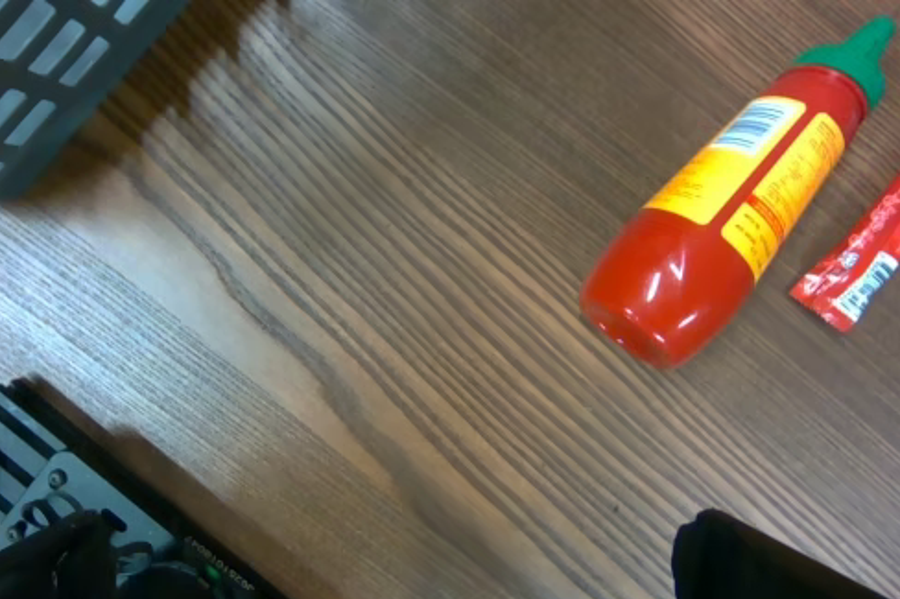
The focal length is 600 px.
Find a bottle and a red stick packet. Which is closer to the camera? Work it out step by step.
Bottle: at (679, 270), depth: about 25.1 cm
Red stick packet: at (851, 275), depth: about 28.7 cm
Compare the depths: 25.1 < 28.7
Closer to the camera: bottle
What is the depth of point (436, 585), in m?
0.327
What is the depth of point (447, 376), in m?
0.316
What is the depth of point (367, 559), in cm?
32.8
